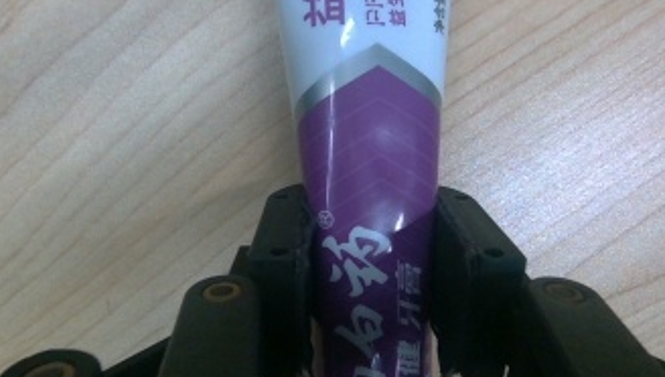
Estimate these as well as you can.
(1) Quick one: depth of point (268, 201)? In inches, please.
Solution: Close to 3.8 in.
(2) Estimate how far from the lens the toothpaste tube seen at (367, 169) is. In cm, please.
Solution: Depth: 8.0 cm.
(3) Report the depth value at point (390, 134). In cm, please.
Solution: Looks like 8.0 cm.
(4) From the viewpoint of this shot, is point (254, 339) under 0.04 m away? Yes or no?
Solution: No.
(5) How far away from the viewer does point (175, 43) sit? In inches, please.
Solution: 4.3 in or so.
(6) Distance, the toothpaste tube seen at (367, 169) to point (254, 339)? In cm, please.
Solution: Approximately 3.6 cm.
